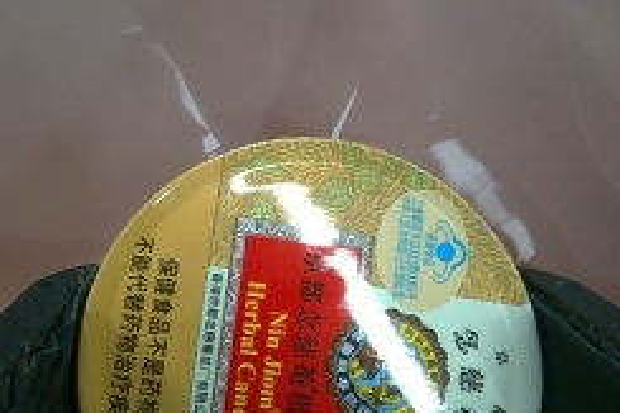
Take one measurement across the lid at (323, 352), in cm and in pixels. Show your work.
Real size ≈ 6.5 cm
Opposite edges: (82, 352), (537, 352)
Size in pixels = 537 − 82 = 455 px
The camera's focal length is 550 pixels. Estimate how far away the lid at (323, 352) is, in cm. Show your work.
Depth = focal length × real size / size in pixels = 550 × 6.5 / 455 = 7.9 cm
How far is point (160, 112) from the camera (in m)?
0.20
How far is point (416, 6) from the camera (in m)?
0.21
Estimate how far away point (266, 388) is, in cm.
7.7
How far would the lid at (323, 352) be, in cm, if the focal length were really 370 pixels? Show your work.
Depth = focal length × real size / size in pixels = 370 × 6.5 / 455 = 5.3 cm
